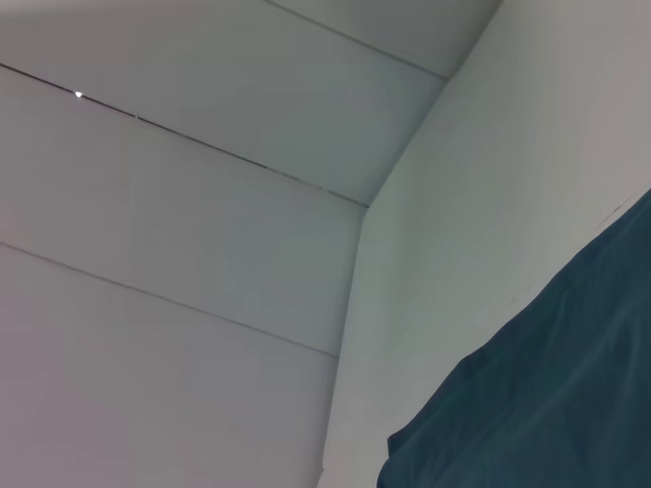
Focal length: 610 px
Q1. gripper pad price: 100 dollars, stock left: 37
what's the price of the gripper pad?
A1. 100 dollars

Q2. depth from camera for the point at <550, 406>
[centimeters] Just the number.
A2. 46.7

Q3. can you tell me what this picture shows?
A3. a tilted view of pale, plain panels with thin dark seams next to a whitish surface, with dark teal fabric-like material in the lower right corner.

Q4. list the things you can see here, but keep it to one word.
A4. panels

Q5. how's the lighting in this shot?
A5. it's fairly dim and soft, with a slight pinkish tint toward the lower left.

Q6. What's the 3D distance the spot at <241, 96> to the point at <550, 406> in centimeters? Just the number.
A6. 91.5

